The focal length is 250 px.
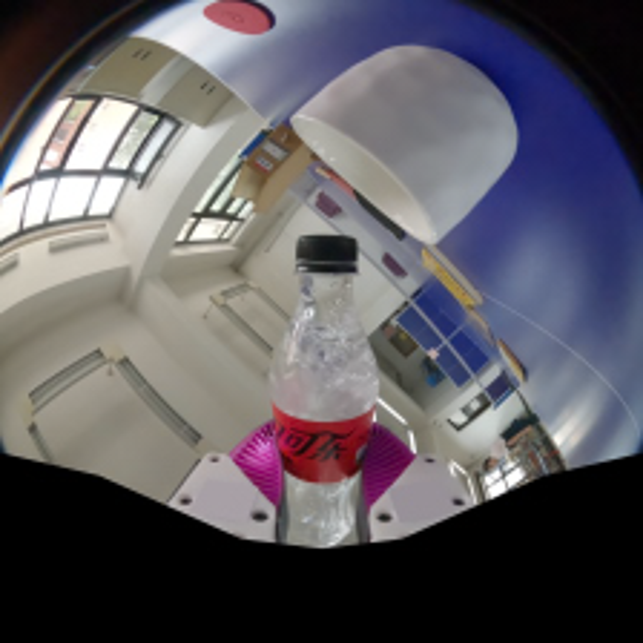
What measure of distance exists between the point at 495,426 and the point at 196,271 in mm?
10643

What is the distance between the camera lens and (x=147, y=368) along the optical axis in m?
2.70

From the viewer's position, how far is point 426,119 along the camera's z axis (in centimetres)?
8.0

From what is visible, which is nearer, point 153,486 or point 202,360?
point 153,486

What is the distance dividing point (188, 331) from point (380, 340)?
7143 millimetres

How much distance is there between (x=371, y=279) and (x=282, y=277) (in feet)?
7.69

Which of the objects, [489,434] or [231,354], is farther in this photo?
[489,434]

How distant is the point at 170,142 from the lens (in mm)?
2249

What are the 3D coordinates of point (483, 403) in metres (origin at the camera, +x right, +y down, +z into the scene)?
(5.631, 2.879, 7.052)

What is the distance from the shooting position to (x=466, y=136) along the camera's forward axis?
0.08 metres

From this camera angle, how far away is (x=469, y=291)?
50.0cm

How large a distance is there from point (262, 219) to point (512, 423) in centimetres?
1098.2

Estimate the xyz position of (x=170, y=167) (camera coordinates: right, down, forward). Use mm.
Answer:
(-1915, -1935, 2278)

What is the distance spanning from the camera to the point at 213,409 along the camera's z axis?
3107mm

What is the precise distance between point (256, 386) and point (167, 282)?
275.5 cm

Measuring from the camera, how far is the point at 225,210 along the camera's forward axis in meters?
4.59

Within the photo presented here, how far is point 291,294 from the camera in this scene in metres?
6.70

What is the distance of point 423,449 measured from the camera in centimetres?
626.8

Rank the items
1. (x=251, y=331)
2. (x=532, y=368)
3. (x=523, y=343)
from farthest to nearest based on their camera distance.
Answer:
(x=251, y=331), (x=532, y=368), (x=523, y=343)

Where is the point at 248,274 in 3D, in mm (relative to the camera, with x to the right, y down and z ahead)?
(-2065, -1305, 6767)

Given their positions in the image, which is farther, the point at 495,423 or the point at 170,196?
the point at 495,423

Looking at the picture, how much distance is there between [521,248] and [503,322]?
1.168 ft

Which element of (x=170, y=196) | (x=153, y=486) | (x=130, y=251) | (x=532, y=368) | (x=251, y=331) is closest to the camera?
(x=532, y=368)
